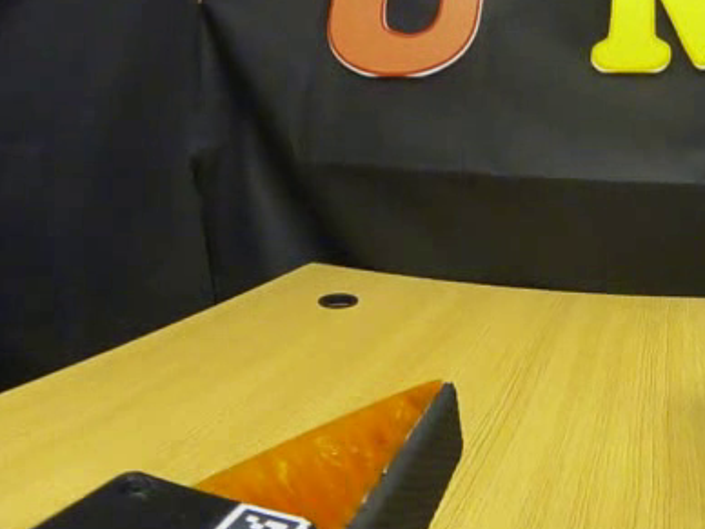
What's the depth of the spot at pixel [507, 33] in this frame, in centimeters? 70 cm
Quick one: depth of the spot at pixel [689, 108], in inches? 23 in
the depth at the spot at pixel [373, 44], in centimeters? 80 cm
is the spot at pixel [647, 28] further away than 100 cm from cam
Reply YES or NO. NO
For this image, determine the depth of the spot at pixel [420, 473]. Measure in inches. 5 in
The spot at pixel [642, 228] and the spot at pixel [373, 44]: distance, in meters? 0.49 m
